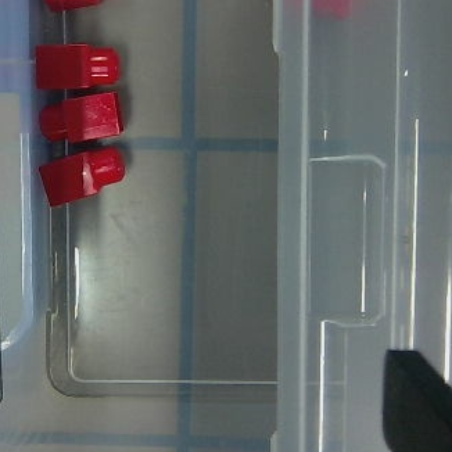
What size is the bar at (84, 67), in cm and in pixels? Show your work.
Actual size ≈ 5.8 cm
Edges: (36, 67), (119, 67)
Size in the image = 119 - 36 = 83 px
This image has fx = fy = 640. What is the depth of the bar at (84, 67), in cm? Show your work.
Distance from the camera = focal length * actual size / size in the image = 640 * 5.8 / 83 = 44.7 cm
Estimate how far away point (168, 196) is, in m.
0.486
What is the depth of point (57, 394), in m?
0.501
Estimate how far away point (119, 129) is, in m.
0.455
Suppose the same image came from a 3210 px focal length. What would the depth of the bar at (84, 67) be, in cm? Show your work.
Distance from the camera = focal length * actual size / size in the image = 3210 * 5.8 / 83 = 224.3 cm
